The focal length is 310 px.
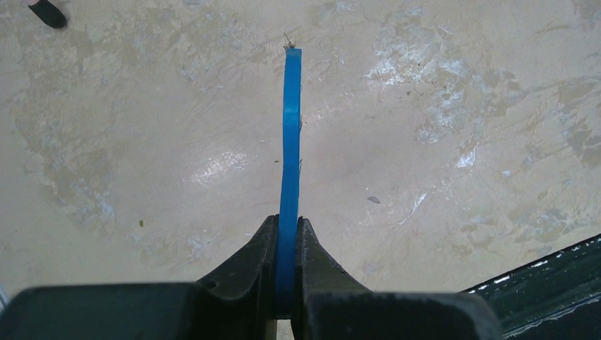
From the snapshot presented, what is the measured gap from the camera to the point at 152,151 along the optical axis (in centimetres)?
33.5

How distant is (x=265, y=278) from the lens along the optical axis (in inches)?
3.24

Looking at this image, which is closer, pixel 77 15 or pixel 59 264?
pixel 77 15

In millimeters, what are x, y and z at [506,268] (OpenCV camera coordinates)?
(231, 110, 347)

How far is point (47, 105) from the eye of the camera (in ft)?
1.084

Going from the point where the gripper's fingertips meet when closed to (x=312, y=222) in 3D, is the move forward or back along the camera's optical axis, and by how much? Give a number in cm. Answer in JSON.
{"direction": "forward", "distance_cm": 19.4}

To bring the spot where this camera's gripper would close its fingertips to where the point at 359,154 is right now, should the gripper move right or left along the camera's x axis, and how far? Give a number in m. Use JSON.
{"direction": "right", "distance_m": 0.068}

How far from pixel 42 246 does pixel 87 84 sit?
19.4 cm

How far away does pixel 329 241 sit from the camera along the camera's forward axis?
0.344 m

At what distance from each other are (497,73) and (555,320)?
28.6 centimetres

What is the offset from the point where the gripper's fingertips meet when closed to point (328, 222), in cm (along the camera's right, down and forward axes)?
(3.4, 3.2, 19.4)

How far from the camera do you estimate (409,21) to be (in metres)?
0.320

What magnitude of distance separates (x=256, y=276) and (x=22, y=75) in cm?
40.8

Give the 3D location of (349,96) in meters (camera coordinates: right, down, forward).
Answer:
(0.048, -0.082, 0.328)

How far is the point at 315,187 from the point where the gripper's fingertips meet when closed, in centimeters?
19.1

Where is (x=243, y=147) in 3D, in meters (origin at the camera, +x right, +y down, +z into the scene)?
(-0.068, -0.027, 0.334)

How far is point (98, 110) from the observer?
33.1 cm

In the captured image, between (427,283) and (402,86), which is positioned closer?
(402,86)

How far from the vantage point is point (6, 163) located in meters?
0.337

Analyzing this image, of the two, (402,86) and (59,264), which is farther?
(59,264)

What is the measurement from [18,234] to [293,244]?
39.9 cm

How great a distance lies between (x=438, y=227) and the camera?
34.2cm

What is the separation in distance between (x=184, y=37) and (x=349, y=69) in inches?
7.08

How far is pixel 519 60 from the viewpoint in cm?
32.4

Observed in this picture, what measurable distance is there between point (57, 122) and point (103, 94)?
6.1 cm
